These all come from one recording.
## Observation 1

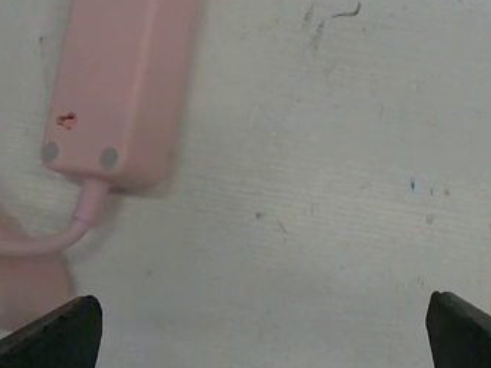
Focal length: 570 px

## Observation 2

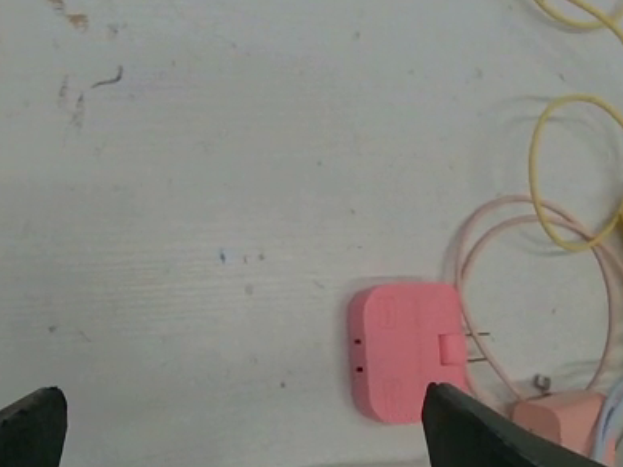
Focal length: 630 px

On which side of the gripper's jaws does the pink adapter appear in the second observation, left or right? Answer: right
